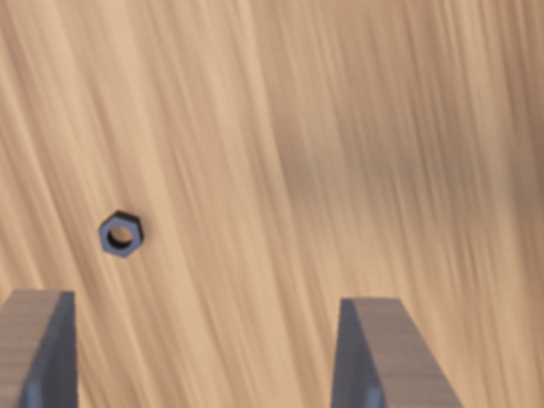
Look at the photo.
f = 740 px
### how far apart the surface at 233,46 and the nut located at 113,243
Give it in inches.
2.2

### Distance of the nut located at 113,243 from the lens, in inches?
7.1

### In this picture, how far from the camera is the surface at 197,88, in inches?
6.6

### nearer the camera? the surface at 174,357 or the surface at 233,46
surface at 233,46

### What's the depth of the surface at 340,169 in this frame, in inches?
6.9

